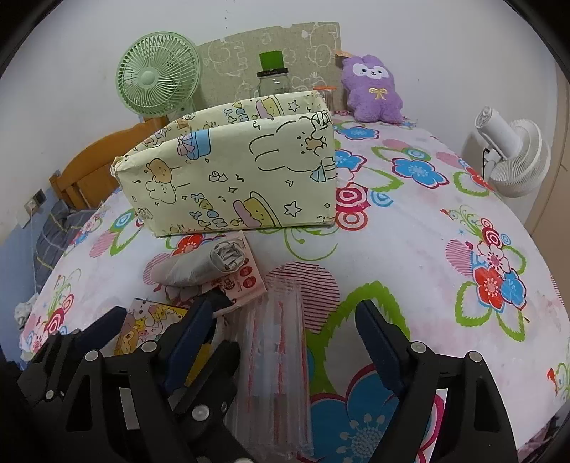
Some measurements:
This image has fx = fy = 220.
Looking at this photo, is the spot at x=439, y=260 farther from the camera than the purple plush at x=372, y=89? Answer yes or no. no
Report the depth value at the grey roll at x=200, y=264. 13 cm
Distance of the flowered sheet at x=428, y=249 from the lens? 15 cm
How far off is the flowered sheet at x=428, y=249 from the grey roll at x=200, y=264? 17 cm
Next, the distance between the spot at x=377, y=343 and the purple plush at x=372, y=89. 51 cm
